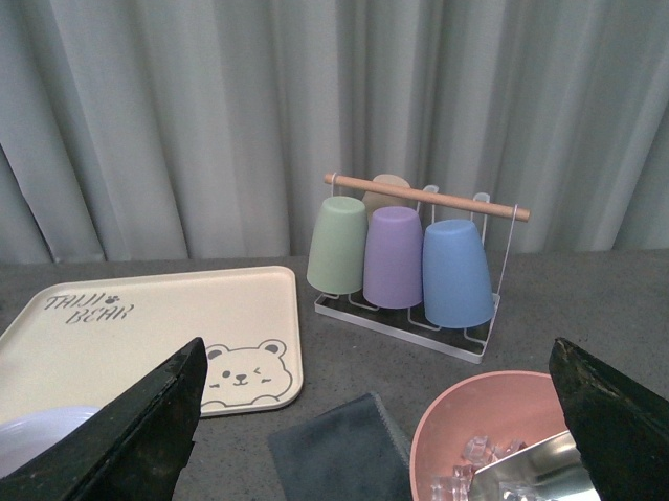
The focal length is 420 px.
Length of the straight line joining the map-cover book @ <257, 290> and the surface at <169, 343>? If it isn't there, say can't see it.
can't see it
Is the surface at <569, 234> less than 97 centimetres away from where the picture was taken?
Yes
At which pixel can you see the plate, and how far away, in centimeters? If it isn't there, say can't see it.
<42, 439>, 38.1 centimetres
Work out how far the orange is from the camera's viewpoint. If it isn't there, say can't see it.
can't see it
